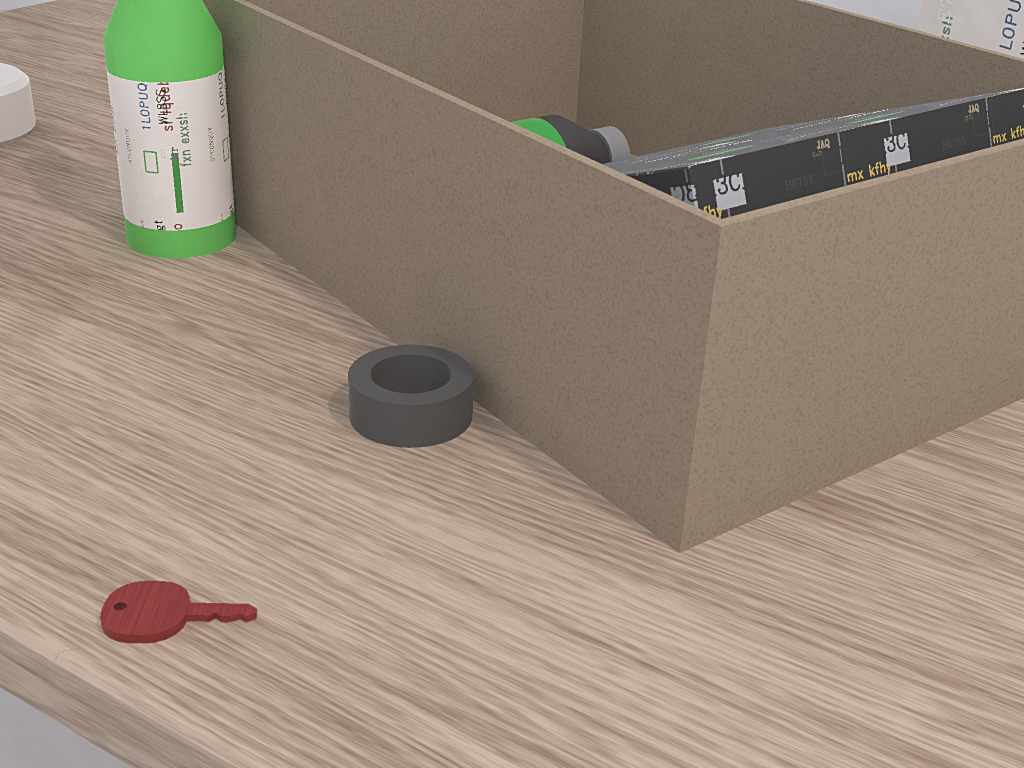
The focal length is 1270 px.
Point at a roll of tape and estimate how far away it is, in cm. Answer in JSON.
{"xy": [405, 410], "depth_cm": 47.8}
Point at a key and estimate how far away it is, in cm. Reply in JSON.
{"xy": [161, 612], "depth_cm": 39.1}
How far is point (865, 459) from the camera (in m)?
0.482
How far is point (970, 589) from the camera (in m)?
0.422
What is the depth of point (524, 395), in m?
0.487
